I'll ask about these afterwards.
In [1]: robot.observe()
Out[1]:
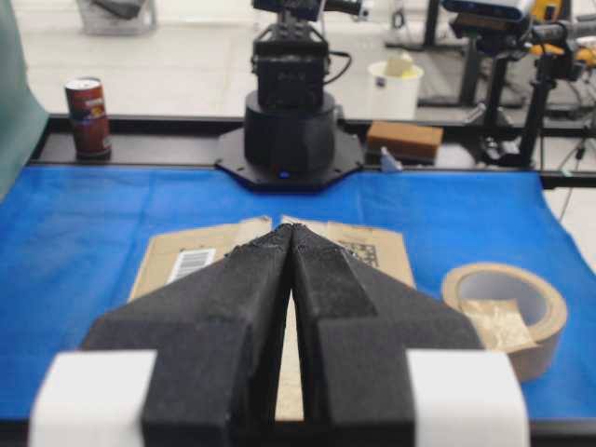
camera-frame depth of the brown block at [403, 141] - 86.2 cm.
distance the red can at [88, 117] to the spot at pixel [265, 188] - 28.9 cm.
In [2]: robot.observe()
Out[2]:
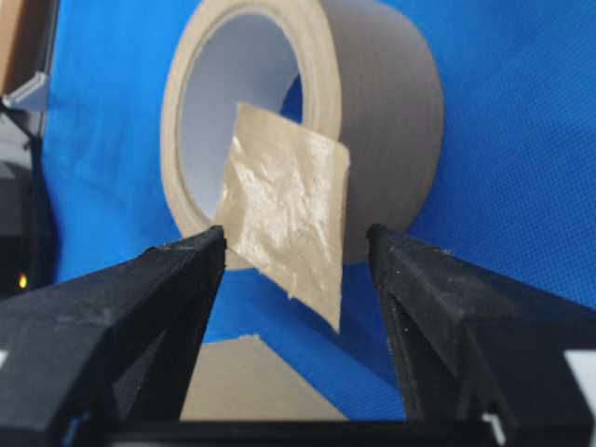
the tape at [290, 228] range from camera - 17.6 cm.
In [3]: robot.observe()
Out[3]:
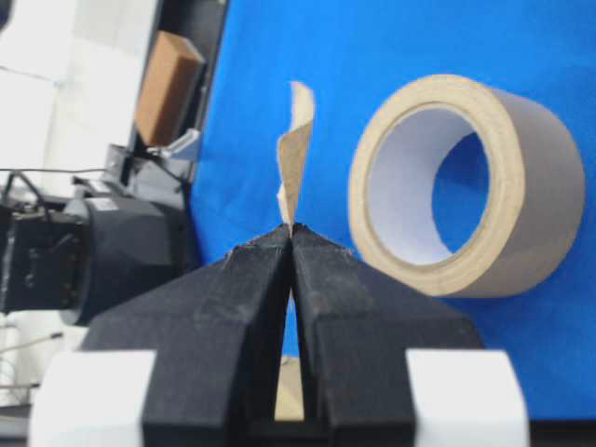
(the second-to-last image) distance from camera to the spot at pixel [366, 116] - 17.2 cm.
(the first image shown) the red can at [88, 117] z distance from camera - 84.3 cm.
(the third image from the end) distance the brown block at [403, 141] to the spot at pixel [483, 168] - 11.9 cm.
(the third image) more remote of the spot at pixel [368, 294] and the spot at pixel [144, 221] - The spot at pixel [144, 221].
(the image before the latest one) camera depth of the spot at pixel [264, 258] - 18.5 cm.
